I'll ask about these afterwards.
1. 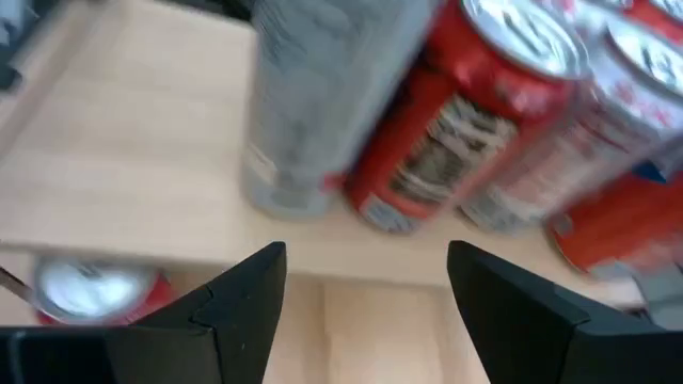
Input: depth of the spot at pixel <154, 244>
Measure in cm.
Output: The spot at pixel <154, 244> has a depth from the camera of 16.5 centimetres.
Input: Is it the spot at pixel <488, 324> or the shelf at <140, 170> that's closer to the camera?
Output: Depth-wise, of the spot at pixel <488, 324> and the shelf at <140, 170>, the nearer is the spot at pixel <488, 324>.
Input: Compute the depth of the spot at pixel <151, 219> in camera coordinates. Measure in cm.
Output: The spot at pixel <151, 219> sits 17.1 centimetres from the camera.
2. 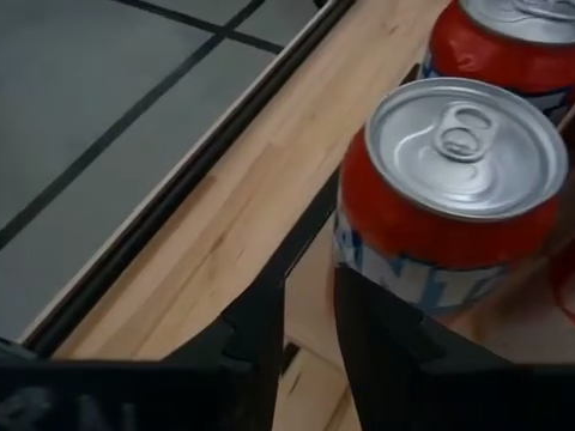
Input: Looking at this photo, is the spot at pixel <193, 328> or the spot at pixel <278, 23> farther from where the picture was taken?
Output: When the spot at pixel <193, 328> and the spot at pixel <278, 23> are compared by camera distance, the farther is the spot at pixel <278, 23>.
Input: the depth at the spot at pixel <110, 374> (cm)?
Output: The range from the camera to the spot at pixel <110, 374> is 3.4 centimetres.
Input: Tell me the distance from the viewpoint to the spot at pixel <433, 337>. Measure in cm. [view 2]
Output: The camera sees the spot at pixel <433, 337> at a depth of 6.7 centimetres.
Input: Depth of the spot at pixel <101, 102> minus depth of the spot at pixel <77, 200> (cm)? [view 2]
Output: The depth gap between the spot at pixel <77, 200> and the farther spot at pixel <101, 102> is 30.4 centimetres.
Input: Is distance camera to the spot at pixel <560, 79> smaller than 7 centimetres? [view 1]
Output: No
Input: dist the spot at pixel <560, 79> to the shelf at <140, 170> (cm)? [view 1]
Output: The distance of the spot at pixel <560, 79> from the shelf at <140, 170> is about 19.6 centimetres.
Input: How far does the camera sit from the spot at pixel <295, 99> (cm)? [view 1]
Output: From the look of it, the spot at pixel <295, 99> is 12.3 centimetres from the camera.
